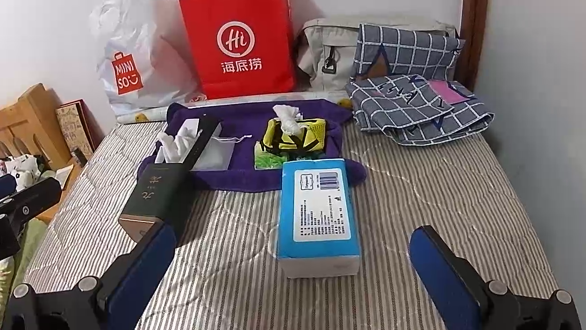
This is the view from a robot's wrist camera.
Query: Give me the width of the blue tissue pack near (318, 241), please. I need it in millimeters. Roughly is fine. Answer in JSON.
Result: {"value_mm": 88}
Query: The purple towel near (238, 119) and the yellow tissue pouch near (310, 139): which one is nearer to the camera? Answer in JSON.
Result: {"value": "yellow tissue pouch"}
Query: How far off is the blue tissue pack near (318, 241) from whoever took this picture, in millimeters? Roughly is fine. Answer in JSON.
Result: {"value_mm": 291}
